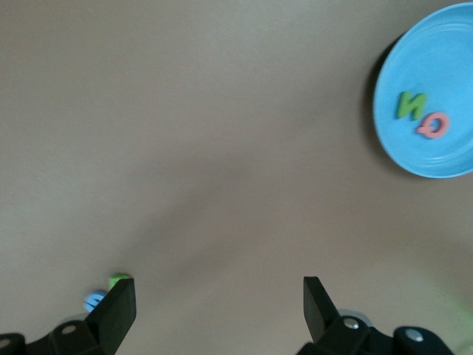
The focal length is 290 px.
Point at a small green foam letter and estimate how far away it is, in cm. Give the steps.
Pixel: (409, 105)
Edges: (399, 104), (424, 107)
Apparent size = sqrt((424 - 399)^2 + (107 - 104)^2) = 25 px
Physical size: about 3.2 cm
Distance from the camera = focal length * physical size / apparent size = 290 * 3.2 / 25 = 37.1 cm
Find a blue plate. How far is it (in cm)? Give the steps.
Pixel: (429, 63)
Edges: (423, 19), (423, 175)
Apparent size = 175 - 19 = 156 px
Physical size: about 18.0 cm
Distance from the camera = focal length * physical size / apparent size = 290 * 18.0 / 156 = 33.5 cm
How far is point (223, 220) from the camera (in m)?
0.380
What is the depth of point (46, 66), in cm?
31.9
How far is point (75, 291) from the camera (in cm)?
39.3
